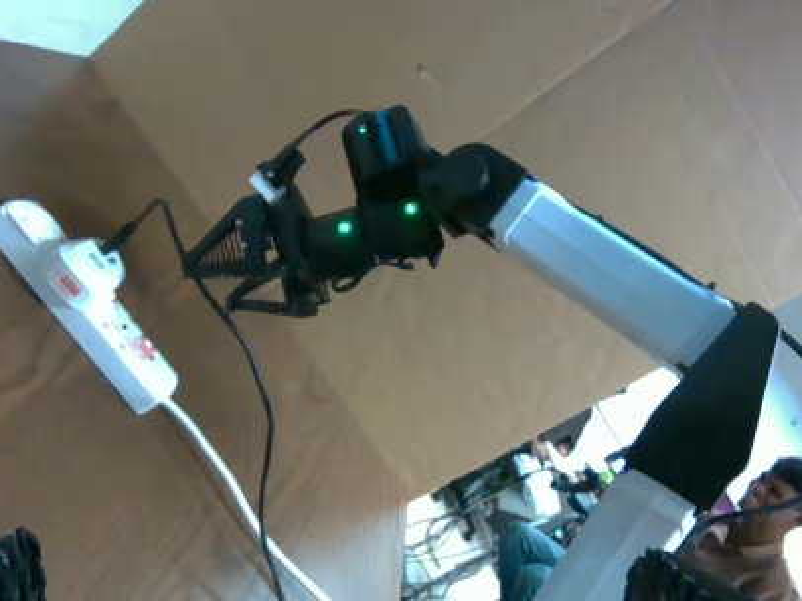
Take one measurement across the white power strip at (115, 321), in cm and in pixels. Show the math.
True size ≈ 20.6 cm
Endpoints: (14, 200), (173, 389)
Size in pixels = √((173 - 14)² + (389 - 200)²) = 247 px
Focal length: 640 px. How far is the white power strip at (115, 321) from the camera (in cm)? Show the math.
Depth = focal length × true size / size in pixels = 640 × 20.6 / 247 = 53.4 cm
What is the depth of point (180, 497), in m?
0.549
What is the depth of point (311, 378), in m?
0.955
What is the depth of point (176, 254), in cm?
81.2
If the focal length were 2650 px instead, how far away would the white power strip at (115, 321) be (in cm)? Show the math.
Depth = focal length × true size / size in pixels = 2650 × 20.6 / 247 = 221.0 cm
